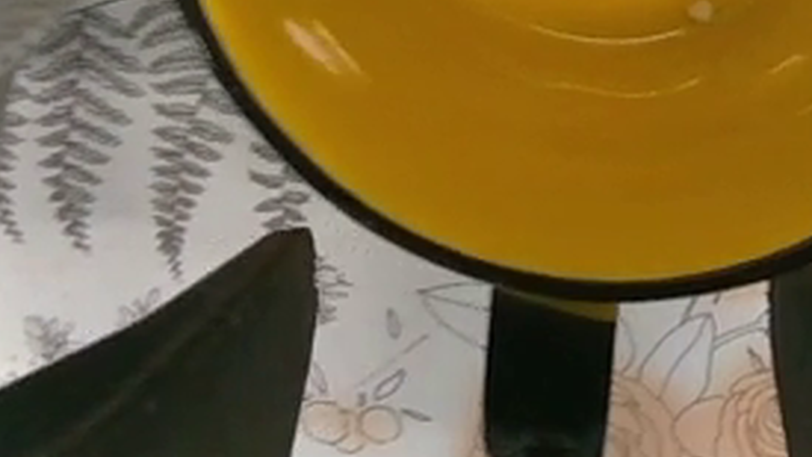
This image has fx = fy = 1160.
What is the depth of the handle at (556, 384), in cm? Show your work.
Real size: about 1.5 cm
Edges: (486, 376), (609, 390)
Size in the image = sqrt((609 - 486)^2 + (390 - 376)^2) = 124 px
Distance = focal length * real size / size in the image = 1160 * 1.5 / 124 = 14.0 cm
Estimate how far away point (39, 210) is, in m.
0.213
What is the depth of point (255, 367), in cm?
12.1
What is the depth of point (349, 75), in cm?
12.7
